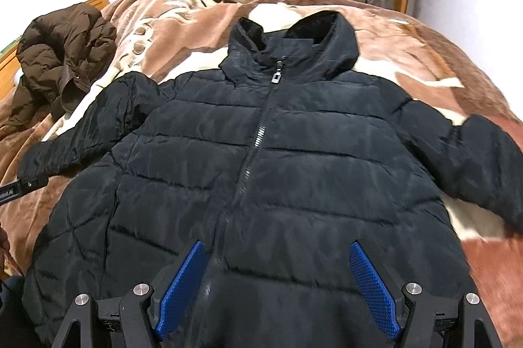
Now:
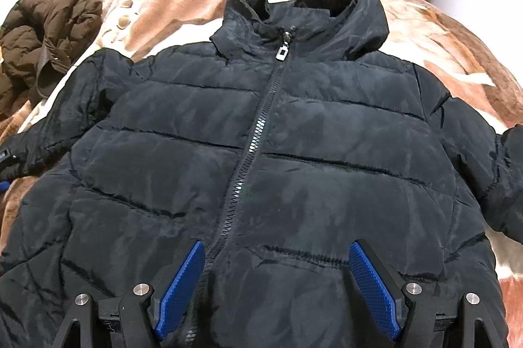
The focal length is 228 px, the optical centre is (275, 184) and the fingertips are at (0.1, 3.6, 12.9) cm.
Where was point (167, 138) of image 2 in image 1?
[194, 140]
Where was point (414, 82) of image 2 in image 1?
[378, 92]
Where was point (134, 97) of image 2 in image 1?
[164, 111]
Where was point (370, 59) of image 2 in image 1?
[342, 78]
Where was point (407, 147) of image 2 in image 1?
[367, 138]
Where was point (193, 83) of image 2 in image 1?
[210, 101]
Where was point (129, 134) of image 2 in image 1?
[164, 137]
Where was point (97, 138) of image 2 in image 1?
[136, 141]
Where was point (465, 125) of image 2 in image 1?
[419, 120]
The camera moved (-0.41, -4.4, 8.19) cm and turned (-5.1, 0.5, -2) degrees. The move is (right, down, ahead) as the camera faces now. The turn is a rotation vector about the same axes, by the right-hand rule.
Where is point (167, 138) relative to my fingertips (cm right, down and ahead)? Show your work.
Same point in image 1: (194, 140)
Lens distortion: too large to triangulate
Estimated depth ≈ 19.7 cm
Right of the camera ≈ -10.4 cm
Down from the camera ≈ -4.4 cm
Offset = (right, down, depth) - fingertips = (-10.4, -4.4, 19.7) - (0.1, 3.6, 12.9) = (-10.5, -8.0, 6.8) cm
If I closed now, would that point be between the fingertips? no
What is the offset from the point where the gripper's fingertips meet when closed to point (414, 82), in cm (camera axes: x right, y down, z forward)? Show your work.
Same point in image 1: (378, 92)
Lens distortion: too large to triangulate
Estimated depth ≈ 22.1 cm
Right of the camera ≈ 17.1 cm
Down from the camera ≈ -12.5 cm
Offset = (right, down, depth) - fingertips = (17.1, -12.5, 22.1) - (0.1, 3.6, 12.9) = (17.0, -16.1, 9.2) cm
If I closed now, would that point be between the fingertips? no
